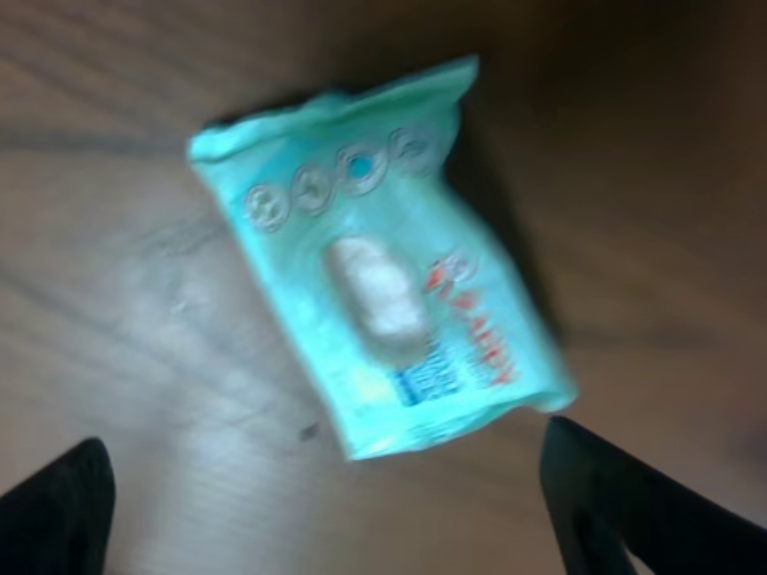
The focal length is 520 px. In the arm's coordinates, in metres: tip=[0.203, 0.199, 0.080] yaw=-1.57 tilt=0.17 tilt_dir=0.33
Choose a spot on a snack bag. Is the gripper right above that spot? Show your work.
Snack bag: pixel (387, 277)
Spot straight below the gripper: (326, 339)
Offset right in the image: about 0.018 m
Offset up in the image: about 0.020 m
Image right, in the arm's axes = (cos(yaw), sin(yaw)) = (cos(-1.57), sin(-1.57)) = (0.001, -1.000)
Image up, in the arm's axes = (-sin(yaw), cos(yaw)) = (1.000, 0.001)
Move = offset right * image right + offset up * image up = 0.018 * (0.001, -1.000) + 0.020 * (1.000, 0.001) = (0.020, -0.018) m
Goal = tip + move = (0.203, 0.199) + (0.020, -0.018) = (0.223, 0.181) m
Distance to move = sqrt(0.020^2 + (-0.018)^2) = 0.027 m
Lined up (within 0.02 m)? 0.027 >= 0.02, so no
